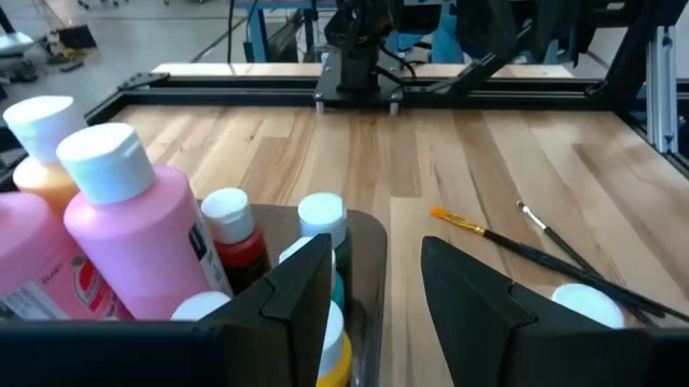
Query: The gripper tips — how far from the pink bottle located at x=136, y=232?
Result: 9.7cm
